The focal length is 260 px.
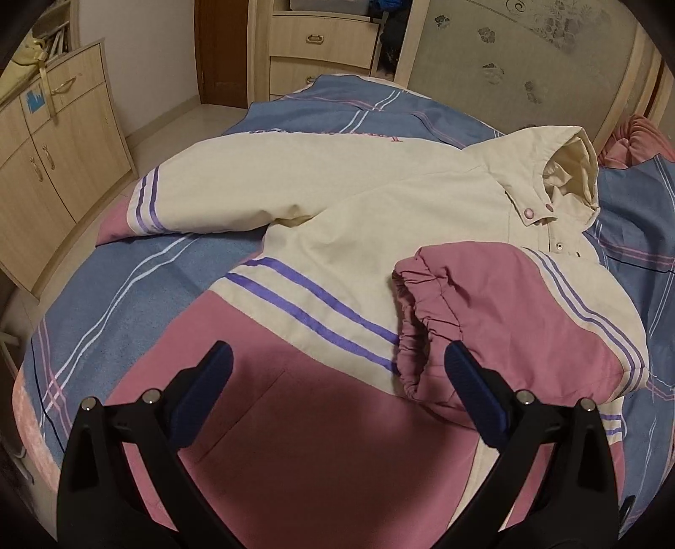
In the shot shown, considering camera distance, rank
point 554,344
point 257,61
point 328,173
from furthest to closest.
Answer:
1. point 257,61
2. point 328,173
3. point 554,344

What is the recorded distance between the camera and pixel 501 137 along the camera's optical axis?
1.029 feet

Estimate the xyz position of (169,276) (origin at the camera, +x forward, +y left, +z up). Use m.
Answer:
(0.192, 0.147, -0.006)

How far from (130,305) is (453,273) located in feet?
0.860

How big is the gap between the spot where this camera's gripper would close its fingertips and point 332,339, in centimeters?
4.4

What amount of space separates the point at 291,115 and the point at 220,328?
1.346 feet

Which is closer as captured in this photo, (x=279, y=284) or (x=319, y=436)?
(x=319, y=436)

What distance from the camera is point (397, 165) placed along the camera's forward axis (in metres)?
0.276

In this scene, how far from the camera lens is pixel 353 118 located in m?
0.399

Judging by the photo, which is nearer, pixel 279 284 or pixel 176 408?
pixel 176 408

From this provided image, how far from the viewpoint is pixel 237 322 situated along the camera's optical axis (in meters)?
0.160

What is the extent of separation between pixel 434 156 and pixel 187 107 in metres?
1.990

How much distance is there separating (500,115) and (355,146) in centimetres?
75.2

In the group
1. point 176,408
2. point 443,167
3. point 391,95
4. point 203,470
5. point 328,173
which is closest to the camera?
point 176,408

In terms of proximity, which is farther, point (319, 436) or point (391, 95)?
point (391, 95)

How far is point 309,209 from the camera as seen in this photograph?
208mm

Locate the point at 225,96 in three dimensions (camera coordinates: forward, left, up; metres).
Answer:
(1.420, 0.808, 1.234)

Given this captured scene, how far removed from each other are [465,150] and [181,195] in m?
0.386

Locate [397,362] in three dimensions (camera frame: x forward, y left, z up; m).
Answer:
(0.165, -0.040, -0.063)

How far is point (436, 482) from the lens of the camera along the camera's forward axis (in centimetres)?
12.1

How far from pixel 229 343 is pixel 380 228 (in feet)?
0.502

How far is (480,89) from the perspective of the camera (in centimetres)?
61.3

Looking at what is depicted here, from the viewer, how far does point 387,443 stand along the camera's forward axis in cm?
13.6

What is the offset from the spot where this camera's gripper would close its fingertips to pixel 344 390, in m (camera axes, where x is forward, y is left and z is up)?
(0.024, -0.004, -0.043)

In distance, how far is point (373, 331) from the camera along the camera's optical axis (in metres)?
0.183

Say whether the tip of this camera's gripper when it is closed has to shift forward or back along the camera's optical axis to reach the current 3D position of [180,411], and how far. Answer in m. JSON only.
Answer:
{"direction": "back", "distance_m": 0.069}

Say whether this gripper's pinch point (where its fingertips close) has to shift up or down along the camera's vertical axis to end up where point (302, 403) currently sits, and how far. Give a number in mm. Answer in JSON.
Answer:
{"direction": "down", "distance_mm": 47}
